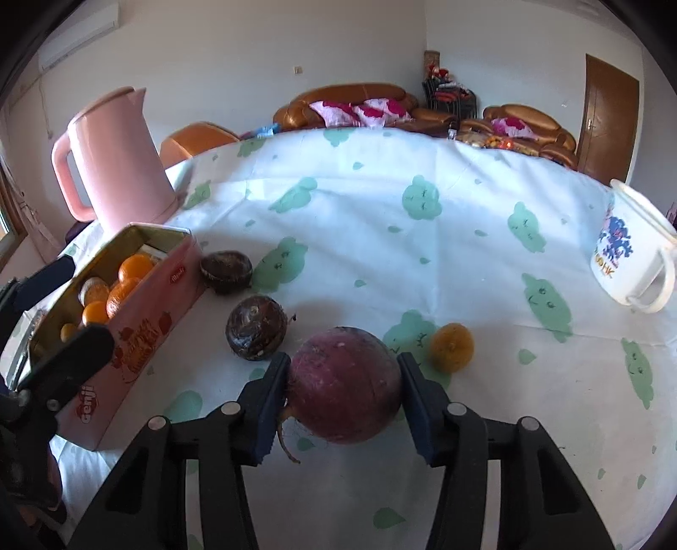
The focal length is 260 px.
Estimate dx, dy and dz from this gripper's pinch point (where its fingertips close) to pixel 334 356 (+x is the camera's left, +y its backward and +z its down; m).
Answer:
(0.004, 0.036, -0.012)

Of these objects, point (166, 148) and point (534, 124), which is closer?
point (166, 148)

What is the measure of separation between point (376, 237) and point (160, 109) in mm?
2497

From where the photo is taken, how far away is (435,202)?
257 millimetres

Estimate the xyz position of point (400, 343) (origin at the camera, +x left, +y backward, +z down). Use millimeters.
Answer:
(-35, -149, 31)

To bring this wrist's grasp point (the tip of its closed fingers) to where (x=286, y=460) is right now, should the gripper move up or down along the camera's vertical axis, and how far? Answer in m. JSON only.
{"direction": "down", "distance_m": 0.047}

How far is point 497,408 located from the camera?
111 mm

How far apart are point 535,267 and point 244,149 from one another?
1.305 feet

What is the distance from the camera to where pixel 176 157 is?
1030 millimetres

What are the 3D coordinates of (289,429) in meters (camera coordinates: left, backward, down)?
(0.027, -0.118, 0.071)

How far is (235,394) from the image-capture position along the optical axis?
133mm

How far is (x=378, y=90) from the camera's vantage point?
96.39 inches

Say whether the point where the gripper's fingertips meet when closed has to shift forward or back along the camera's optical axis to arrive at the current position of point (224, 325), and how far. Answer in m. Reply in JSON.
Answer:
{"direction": "forward", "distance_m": 0.041}

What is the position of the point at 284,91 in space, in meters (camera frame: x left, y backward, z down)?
(0.593, -2.045, -2.065)

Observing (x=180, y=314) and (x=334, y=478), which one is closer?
(x=334, y=478)

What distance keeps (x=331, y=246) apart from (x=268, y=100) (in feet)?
8.859

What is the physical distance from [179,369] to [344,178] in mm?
261

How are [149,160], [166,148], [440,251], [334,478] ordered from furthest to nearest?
[166,148] > [149,160] > [440,251] > [334,478]

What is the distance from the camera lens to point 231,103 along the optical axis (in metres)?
1.804

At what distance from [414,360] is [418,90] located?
441.8 centimetres

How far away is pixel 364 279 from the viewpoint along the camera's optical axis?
0.614 feet

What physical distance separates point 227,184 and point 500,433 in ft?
1.291

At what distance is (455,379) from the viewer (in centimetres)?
12.8

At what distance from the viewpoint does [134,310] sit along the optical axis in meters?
0.136

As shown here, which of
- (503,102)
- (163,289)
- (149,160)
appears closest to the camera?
(163,289)

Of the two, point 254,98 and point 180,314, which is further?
point 254,98

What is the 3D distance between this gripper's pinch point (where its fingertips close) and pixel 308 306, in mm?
58
